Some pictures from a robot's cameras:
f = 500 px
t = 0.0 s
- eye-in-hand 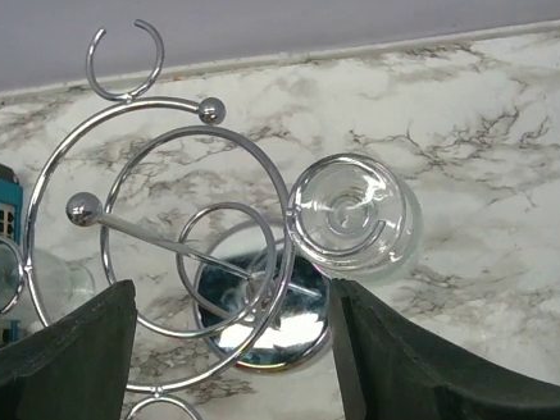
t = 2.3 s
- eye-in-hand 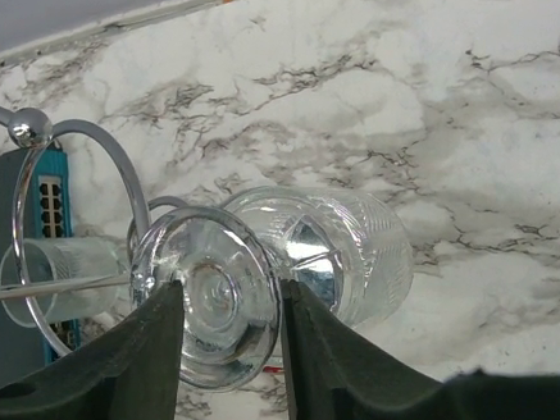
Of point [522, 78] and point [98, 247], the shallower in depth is point [522, 78].
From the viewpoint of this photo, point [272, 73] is 16.2 inches away.
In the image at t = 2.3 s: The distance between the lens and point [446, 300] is 13.6 inches.
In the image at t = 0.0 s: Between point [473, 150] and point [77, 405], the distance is 17.1 inches.
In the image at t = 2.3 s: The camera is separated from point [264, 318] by 6.3 inches.
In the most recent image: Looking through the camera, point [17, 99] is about 21.9 inches away.
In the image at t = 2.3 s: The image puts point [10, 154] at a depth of 19.2 inches.
